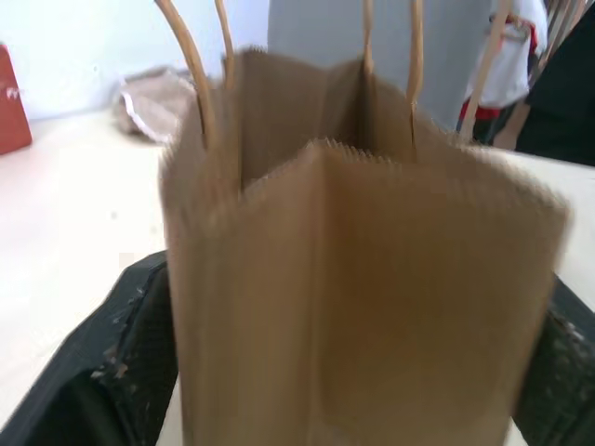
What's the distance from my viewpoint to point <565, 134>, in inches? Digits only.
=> 32.5
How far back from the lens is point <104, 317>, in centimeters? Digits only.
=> 6.2
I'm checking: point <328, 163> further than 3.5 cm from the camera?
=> yes
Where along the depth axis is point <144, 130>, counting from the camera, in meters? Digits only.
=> 0.474
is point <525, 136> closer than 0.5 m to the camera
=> no
